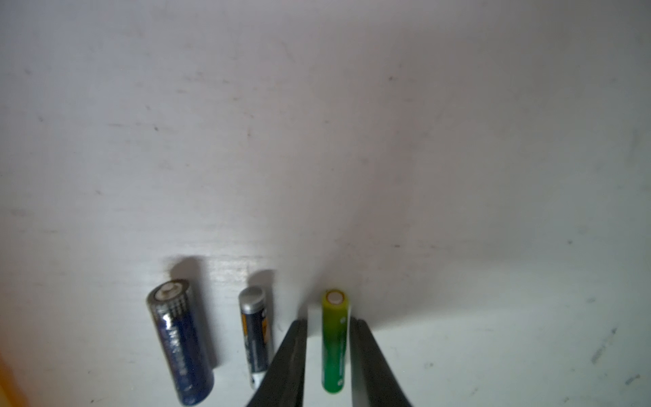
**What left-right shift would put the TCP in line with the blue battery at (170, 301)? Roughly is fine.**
Approximately 5 cm left.

